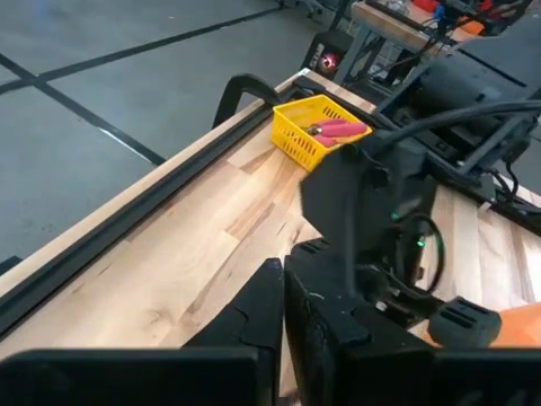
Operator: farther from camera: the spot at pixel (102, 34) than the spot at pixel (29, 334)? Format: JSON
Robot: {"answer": true}
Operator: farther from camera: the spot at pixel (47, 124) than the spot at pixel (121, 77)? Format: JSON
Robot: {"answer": false}
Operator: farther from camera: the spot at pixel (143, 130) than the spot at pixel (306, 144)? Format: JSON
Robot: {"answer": true}
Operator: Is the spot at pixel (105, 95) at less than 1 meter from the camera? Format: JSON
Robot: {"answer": false}
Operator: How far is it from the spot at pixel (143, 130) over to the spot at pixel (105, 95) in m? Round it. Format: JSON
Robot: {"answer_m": 0.4}
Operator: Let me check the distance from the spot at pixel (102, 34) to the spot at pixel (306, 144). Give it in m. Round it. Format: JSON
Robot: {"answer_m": 2.8}
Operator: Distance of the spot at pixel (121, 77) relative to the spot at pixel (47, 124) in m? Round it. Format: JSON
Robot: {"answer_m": 0.7}
